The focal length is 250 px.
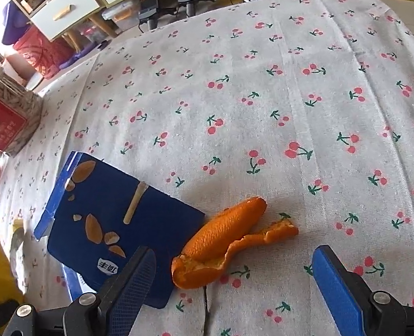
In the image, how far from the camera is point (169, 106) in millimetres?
210

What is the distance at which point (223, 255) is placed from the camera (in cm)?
12.9

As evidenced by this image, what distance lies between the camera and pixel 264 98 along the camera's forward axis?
0.18m

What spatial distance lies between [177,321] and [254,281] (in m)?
0.06

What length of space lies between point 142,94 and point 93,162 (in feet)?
0.36

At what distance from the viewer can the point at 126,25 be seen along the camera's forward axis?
1.01 m

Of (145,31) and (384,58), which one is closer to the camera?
(384,58)

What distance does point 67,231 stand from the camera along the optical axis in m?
0.13

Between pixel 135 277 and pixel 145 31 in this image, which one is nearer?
pixel 135 277

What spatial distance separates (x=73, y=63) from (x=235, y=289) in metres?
1.44

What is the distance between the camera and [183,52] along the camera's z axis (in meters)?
0.24

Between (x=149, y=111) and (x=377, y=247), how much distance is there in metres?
0.21

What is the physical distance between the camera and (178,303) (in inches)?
5.44

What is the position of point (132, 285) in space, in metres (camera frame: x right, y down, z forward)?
(-0.030, 0.045, 0.085)

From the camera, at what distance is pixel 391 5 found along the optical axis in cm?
59.5

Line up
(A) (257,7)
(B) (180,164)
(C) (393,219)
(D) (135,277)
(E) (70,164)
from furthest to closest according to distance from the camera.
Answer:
1. (A) (257,7)
2. (B) (180,164)
3. (E) (70,164)
4. (C) (393,219)
5. (D) (135,277)

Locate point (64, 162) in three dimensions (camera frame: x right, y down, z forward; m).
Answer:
(-0.153, -0.008, 0.230)

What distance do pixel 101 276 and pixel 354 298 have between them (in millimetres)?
135

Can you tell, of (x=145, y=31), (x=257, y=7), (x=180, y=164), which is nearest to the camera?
(x=180, y=164)

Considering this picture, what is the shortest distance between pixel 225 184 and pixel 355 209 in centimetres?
8.5

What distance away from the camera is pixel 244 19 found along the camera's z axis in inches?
9.15

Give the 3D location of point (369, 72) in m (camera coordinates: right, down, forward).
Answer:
(0.129, -0.082, 0.156)

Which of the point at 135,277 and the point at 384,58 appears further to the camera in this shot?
the point at 384,58
